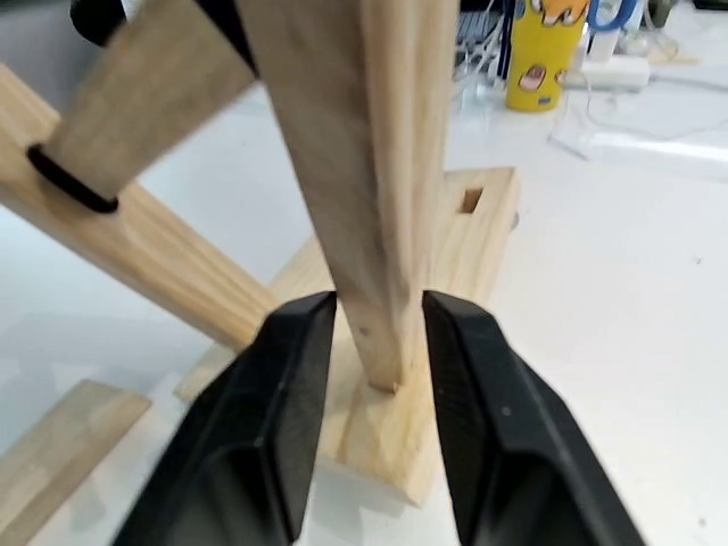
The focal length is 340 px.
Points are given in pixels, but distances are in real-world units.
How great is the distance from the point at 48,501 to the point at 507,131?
501 millimetres

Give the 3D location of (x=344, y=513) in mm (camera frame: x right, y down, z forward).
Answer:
(-11, 94, 145)

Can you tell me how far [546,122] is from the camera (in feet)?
1.40

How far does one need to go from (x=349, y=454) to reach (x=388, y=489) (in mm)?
20

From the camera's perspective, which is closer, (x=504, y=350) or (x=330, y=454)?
(x=504, y=350)

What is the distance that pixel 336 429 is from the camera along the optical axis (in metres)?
0.14

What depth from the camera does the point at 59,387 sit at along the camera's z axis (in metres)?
0.21

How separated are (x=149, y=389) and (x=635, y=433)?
25.8 centimetres

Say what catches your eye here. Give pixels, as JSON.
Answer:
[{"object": "upright leg", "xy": [365, 171]}]

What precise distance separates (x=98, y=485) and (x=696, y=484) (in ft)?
0.90

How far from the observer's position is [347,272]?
0.282ft

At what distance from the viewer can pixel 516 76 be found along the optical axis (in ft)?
1.45

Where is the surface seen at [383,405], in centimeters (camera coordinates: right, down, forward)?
(0.6, 4.8, 14.5)

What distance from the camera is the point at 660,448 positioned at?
0.518ft

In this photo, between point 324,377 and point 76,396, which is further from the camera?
point 76,396

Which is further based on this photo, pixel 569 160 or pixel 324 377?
pixel 569 160

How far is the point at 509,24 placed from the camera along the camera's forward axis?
445 millimetres

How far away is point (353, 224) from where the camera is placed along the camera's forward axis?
0.234 feet
